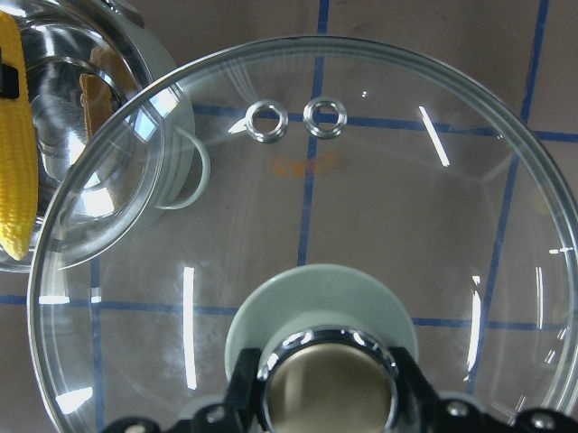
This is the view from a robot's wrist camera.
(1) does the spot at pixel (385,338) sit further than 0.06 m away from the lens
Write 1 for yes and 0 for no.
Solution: 1
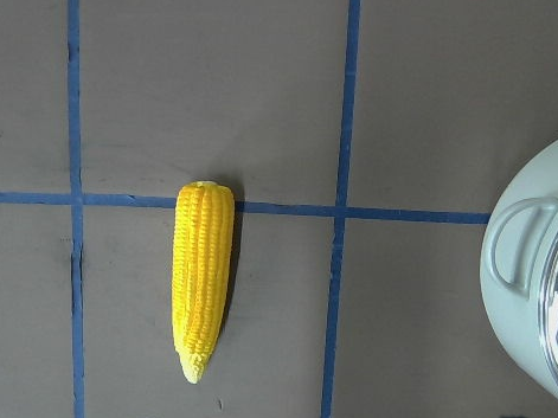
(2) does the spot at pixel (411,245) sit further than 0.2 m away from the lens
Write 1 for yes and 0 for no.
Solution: 1
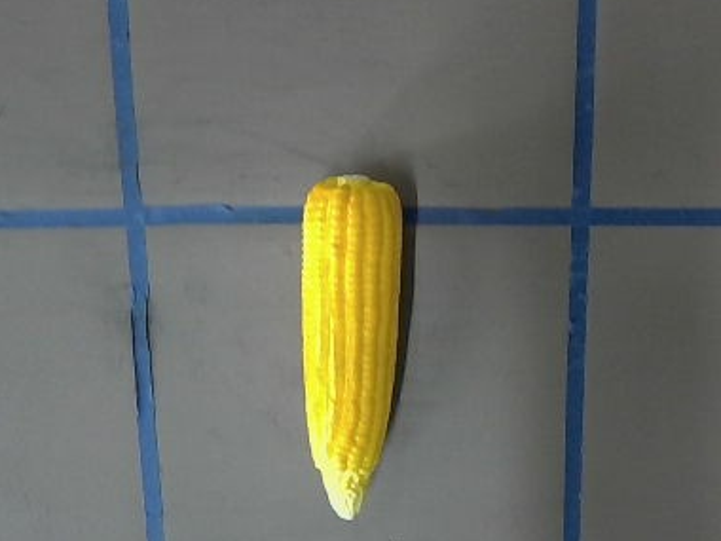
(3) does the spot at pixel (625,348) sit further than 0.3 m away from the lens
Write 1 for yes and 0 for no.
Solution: 1
